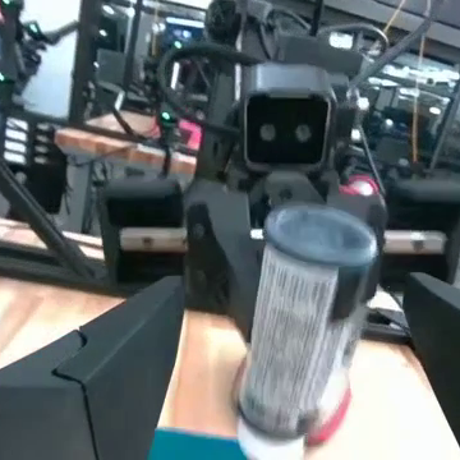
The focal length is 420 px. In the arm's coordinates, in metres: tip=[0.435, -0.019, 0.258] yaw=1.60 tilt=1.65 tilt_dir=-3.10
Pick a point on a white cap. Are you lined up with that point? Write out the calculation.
White cap: pixel (260, 442)
Going straight down, the gripper lands at: (306, 297)
Error right in the picture ≈ 0.000 m
Error up in the picture ≈ 0.015 m (as if seen from straight overhead; perspective puts the point's pixel below the landing spot)
Picture right, in the arm's axes = (cos(yaw), sin(yaw)) = (cos(1.60), sin(1.60)) = (-0.029, 1.000)
Picture up, in the arm's axes = (-sin(yaw), cos(yaw)) = (-1.000, -0.029)
Move = error right × picture right + error up × picture up = 0.000 × (-0.029, 1.000) + 0.015 × (-1.000, -0.029) = (-0.015, 0.000) m
Goal = tip + move = (0.435, -0.019) + (-0.015, 0.000) = (0.420, -0.019) m
Length of the move = √((-0.015)² + 0.000²) = 0.015 m
Lined up (within 0.02 m)? 0.015 < 0.02, so yes
